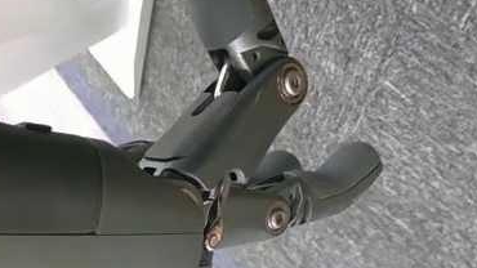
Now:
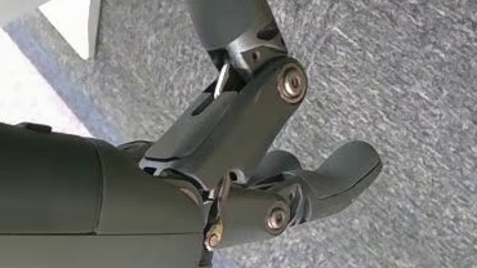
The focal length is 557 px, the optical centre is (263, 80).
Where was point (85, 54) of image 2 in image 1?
[131, 93]
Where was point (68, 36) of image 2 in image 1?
[114, 74]
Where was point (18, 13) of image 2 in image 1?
[68, 55]
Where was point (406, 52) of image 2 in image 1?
[462, 111]
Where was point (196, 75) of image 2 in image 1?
hidden
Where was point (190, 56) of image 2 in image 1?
hidden
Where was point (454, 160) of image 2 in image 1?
out of view
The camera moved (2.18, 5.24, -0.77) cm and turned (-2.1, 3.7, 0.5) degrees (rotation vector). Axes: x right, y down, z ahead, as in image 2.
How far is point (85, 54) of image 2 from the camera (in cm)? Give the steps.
Same point in image 1: (131, 93)
Lens distortion: small
With the camera's turn undone = (131, 93) rotated by (2.1, -3.7, -0.5) degrees = (92, 74)
Disparity in y = 74 - 54 = 20 px
Pixels from centre = 74 - 80 = -6 px
Depth = (focal length * move down - pixels from centre * move ahead) / disparity = (557 * 5.24 - (-6) * (-0.77)) / 20 = (2918.68 - 4.62) / 20 = 2914.06 / 20 = 145.7 cm
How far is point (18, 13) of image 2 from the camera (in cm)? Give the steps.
Same point in image 1: (68, 55)
Lens distortion: small
With the camera's turn undone = (68, 55) rotated by (2.1, -3.7, -0.5) degrees = (26, 36)
Disparity in y = 36 - 13 = 23 px
Pixels from centre = 36 - 80 = -44 px
Depth = (focal length * move down - pixels from centre * move ahead) / disparity = (557 * 5.24 - (-44) * (-0.77)) / 23 = (2918.68 - 33.88) / 23 = 2884.8 / 23 = 125.4 cm
